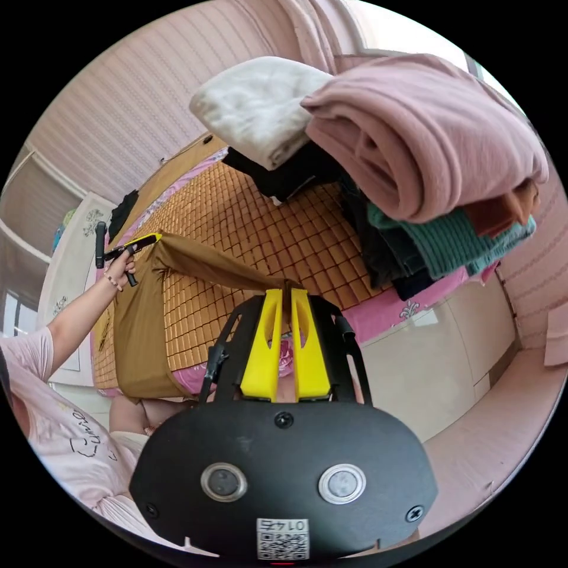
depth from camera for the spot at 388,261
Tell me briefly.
The depth of the spot at 388,261 is 0.228 meters.
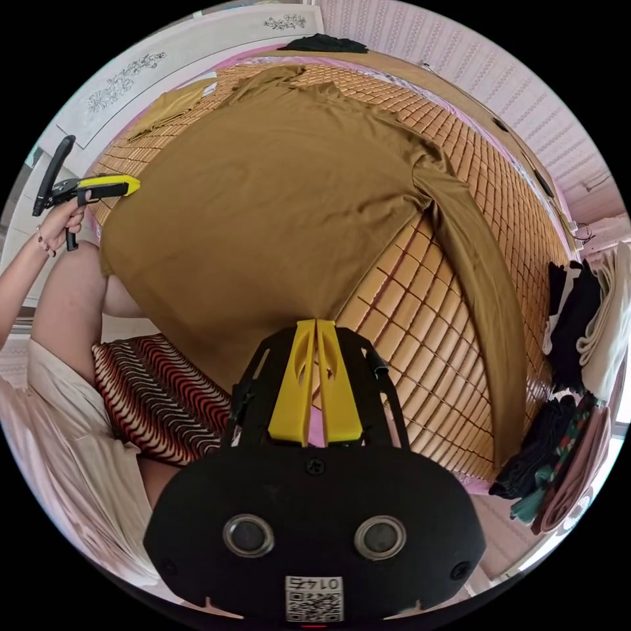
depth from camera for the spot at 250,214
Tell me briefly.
The depth of the spot at 250,214 is 0.190 meters.
